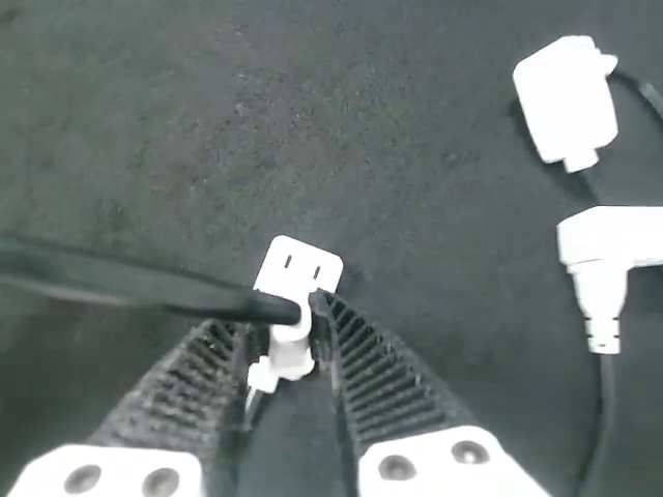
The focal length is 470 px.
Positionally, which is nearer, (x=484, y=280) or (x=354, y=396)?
(x=354, y=396)

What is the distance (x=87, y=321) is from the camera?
192mm

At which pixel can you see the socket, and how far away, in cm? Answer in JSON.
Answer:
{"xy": [298, 269], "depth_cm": 18.2}

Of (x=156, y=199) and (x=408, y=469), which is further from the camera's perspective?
(x=156, y=199)

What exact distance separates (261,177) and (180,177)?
1.41 inches

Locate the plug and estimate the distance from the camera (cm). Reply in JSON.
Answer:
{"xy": [281, 357], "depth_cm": 12.0}

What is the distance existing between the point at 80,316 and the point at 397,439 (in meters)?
0.156

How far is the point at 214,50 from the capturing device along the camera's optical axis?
9.14 inches

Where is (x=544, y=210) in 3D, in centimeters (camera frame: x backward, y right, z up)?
(-21.4, 9.9, 1.4)

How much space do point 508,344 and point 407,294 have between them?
46 mm

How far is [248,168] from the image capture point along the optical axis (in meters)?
0.214

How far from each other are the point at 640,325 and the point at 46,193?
0.262 m

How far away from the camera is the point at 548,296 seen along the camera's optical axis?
202 mm

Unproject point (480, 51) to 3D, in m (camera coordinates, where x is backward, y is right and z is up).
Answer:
(-0.239, 0.078, 0.097)

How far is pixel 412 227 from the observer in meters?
0.209

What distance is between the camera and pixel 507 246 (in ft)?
0.684

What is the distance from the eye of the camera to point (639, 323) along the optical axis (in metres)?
0.201

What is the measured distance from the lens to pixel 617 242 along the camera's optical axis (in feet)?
0.602

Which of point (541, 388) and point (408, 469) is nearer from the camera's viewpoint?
point (408, 469)
